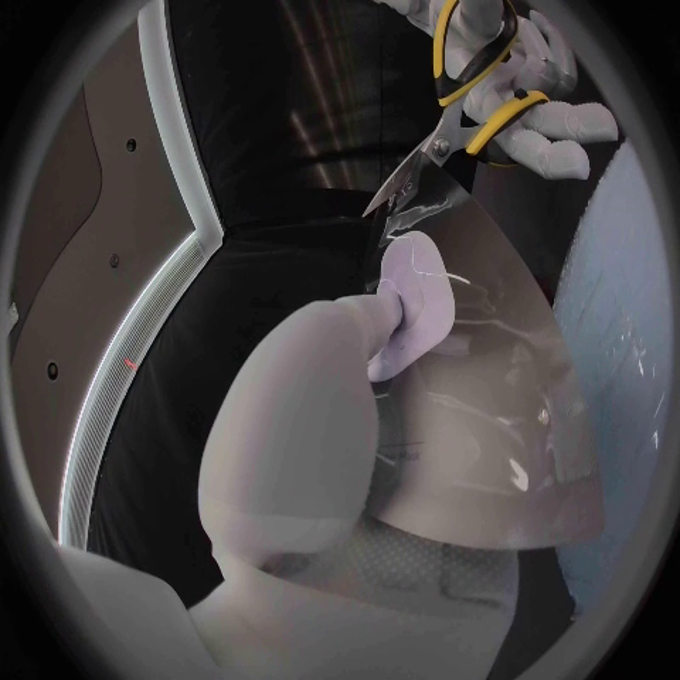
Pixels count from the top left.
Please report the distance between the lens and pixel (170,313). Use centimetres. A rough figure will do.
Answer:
98 centimetres
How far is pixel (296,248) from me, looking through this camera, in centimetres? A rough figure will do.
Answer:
111 centimetres
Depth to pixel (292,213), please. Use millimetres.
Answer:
1129 millimetres
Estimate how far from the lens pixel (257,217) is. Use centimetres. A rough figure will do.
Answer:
119 centimetres
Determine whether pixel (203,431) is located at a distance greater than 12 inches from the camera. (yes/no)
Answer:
yes
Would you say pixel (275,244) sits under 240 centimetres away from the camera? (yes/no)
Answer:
yes
